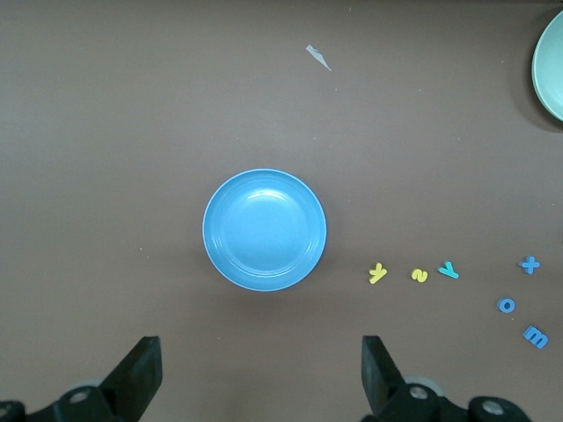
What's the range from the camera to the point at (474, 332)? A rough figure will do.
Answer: Its depth is about 0.58 meters.
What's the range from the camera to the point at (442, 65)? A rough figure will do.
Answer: Its depth is about 0.54 meters.
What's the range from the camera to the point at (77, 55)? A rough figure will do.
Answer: Its depth is about 0.54 meters.
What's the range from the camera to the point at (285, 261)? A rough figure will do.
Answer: Its depth is about 0.57 meters.
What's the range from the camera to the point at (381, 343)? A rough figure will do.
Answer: Its depth is about 0.14 meters.
